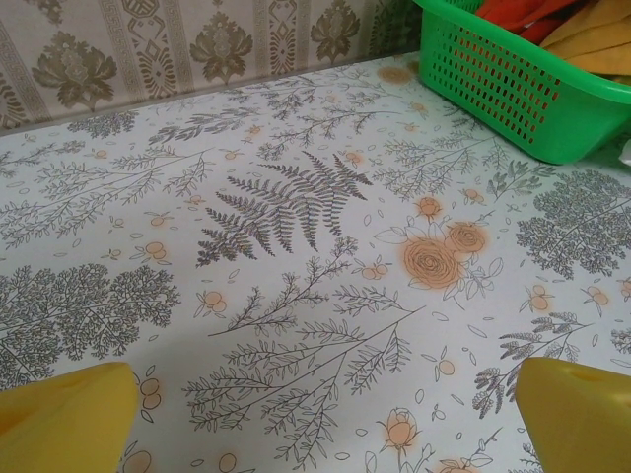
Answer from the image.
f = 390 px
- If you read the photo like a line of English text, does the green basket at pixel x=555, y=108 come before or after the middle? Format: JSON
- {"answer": "after"}
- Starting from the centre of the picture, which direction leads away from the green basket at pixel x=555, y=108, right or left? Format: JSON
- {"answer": "left"}
